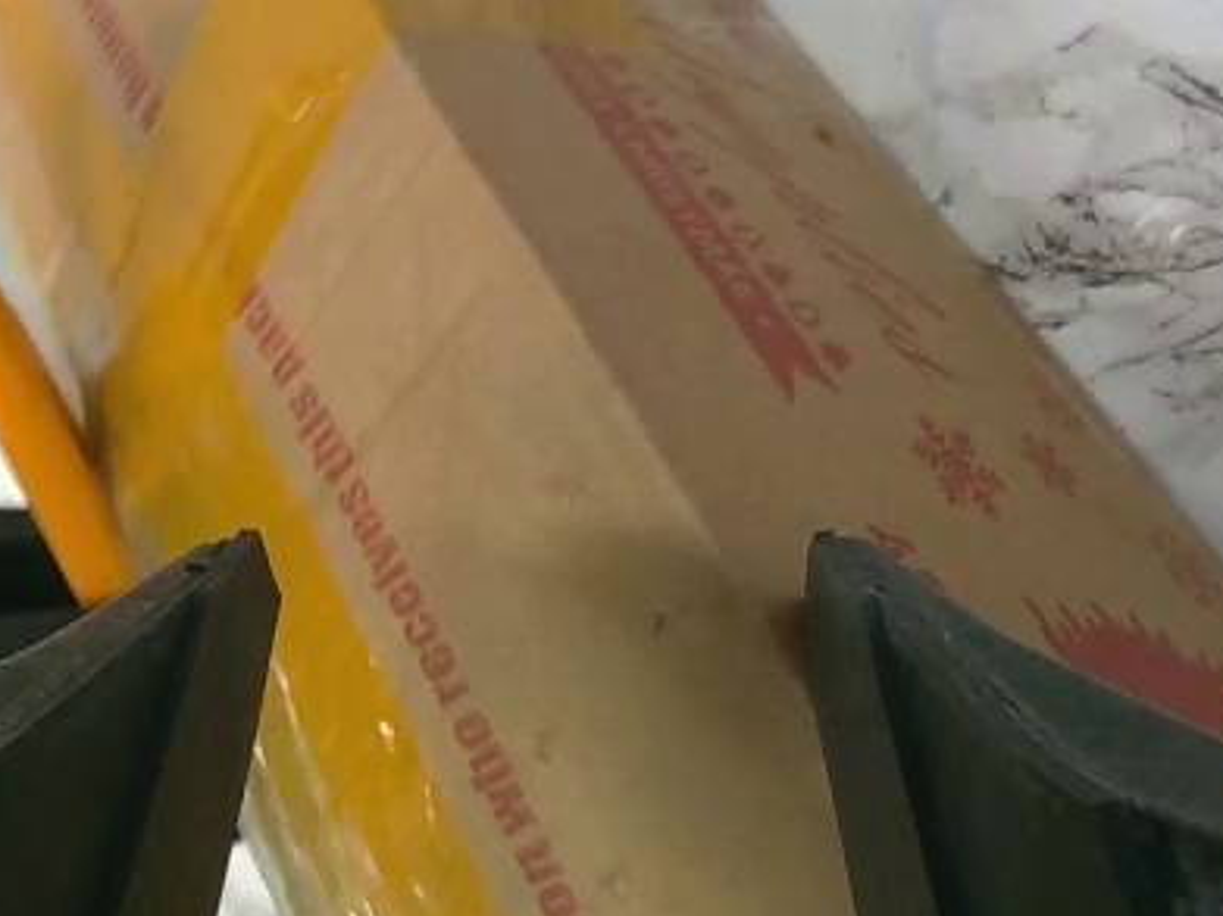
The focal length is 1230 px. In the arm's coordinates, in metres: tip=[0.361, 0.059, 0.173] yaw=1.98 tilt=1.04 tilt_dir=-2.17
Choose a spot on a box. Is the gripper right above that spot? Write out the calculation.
Box: at (602, 273)
Where the gripper would land: (617, 548)
Gap right in the picture ≈ -0.012 m
Gap up in the picture ≈ 0.037 m
Picture right, in the arm's axes = (cos(yaw), sin(yaw)) = (cos(1.98), sin(1.98)) = (-0.398, 0.917)
Picture up, in the arm's axes = (-sin(yaw), cos(yaw)) = (-0.917, -0.398)
Move = gap right × picture right + gap up × picture up = -0.012 × (-0.398, 0.917) + 0.037 × (-0.917, -0.398) = (-0.029, -0.026) m
New position = tip + move = (0.361, 0.059) + (-0.029, -0.026) = (0.332, 0.033) m
Distance to move = √((-0.029)² + (-0.026)²) = 0.039 m
Lined up (within 0.02 m)? 0.039 ≥ 0.02, so no
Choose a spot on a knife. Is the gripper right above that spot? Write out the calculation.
Knife: at (42, 432)
Where the gripper would land: (617, 548)
Gap right in the picture ≈ -0.130 m
Gap up in the picture ≈ 0.012 m
Picture right, in the arm's axes = (cos(yaw), sin(yaw)) = (cos(1.98), sin(1.98)) = (-0.398, 0.917)
Picture up, in the arm's axes = (-sin(yaw), cos(yaw)) = (-0.917, -0.398)
Move = gap right × picture right + gap up × picture up = -0.130 × (-0.398, 0.917) + 0.012 × (-0.917, -0.398) = (0.041, -0.124) m
New position = tip + move = (0.361, 0.059) + (0.041, -0.124) = (0.402, -0.065) m
Distance to move = √(0.041² + (-0.124)²) = 0.131 m
Lined up (within 0.02 m)? 0.131 ≥ 0.02, so no
